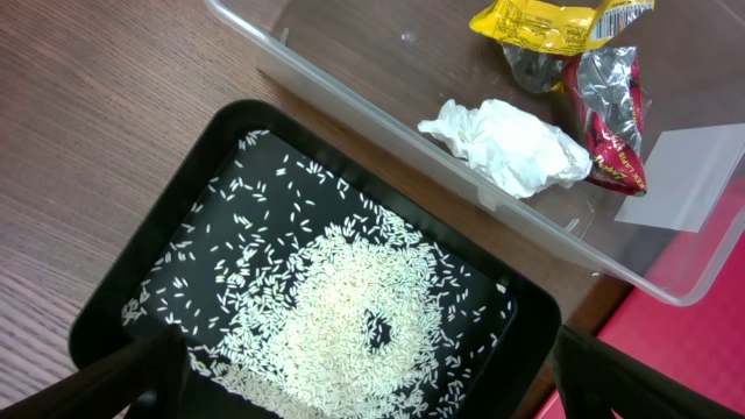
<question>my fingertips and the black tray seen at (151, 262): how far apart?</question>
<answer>20.8cm.</answer>
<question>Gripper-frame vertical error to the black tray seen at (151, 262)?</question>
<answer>Down 6.6cm.</answer>
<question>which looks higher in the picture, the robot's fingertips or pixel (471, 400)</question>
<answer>The robot's fingertips.</answer>
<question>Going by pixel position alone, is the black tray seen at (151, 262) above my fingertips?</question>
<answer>Yes.</answer>
